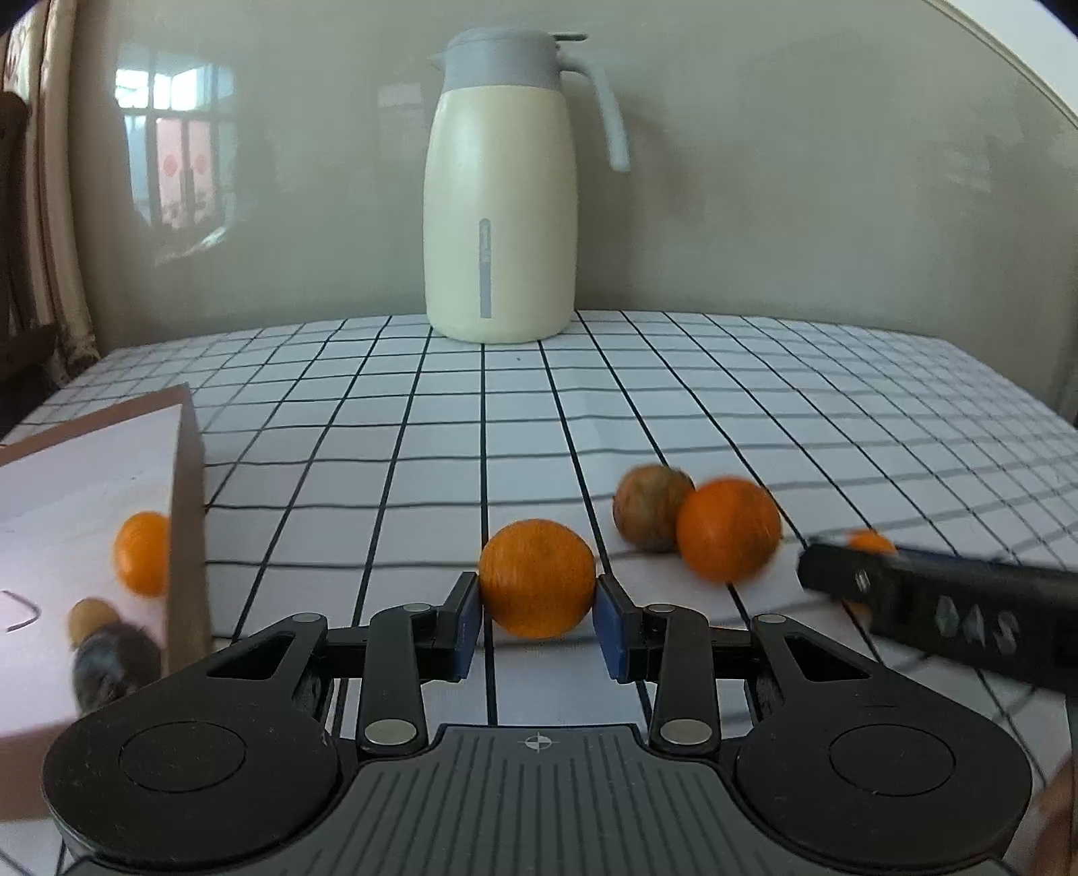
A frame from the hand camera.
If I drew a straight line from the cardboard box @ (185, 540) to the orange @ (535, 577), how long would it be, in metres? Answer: 0.133 metres
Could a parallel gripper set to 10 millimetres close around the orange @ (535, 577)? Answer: nope
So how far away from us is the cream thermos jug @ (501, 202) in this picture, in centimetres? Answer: 34.4 centimetres
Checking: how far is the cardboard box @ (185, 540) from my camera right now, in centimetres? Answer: 15.3 centimetres
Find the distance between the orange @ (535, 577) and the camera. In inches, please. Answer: 5.2 inches
